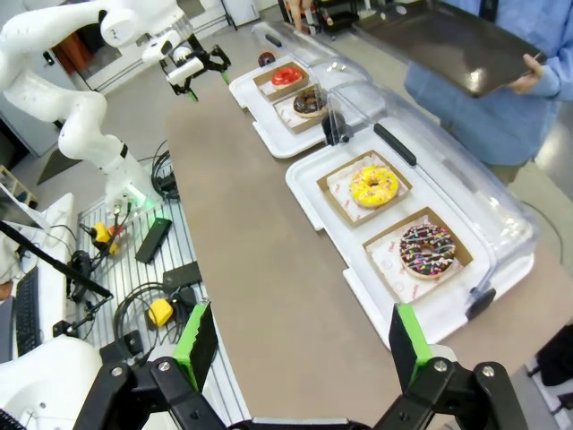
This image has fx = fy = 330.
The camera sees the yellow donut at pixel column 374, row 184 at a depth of 0.610 meters.
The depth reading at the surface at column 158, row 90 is 3.076 meters.
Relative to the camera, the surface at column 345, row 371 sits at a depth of 0.463 meters.
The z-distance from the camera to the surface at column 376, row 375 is 0.446 meters.
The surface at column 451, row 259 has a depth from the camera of 0.478 meters.
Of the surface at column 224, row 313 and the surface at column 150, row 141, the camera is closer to the surface at column 224, row 313.
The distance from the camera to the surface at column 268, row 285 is 0.581 meters.
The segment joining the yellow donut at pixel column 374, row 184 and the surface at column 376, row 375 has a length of 0.348 meters.
